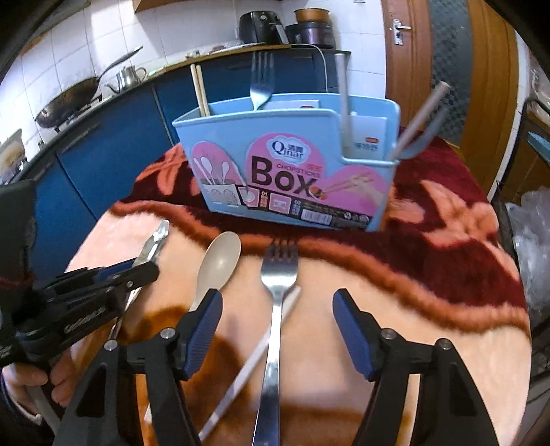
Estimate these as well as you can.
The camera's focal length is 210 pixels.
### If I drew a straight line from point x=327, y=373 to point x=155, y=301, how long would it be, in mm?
Roughly 148 mm.

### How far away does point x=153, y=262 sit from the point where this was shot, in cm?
Roughly 17.3 cm.

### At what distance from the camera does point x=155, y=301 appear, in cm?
Roughly 15.6 cm.

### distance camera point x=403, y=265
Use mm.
Roughly 147 mm.

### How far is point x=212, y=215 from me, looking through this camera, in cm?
Roughly 21.9 cm.

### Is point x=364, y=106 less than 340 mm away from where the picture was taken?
Yes.

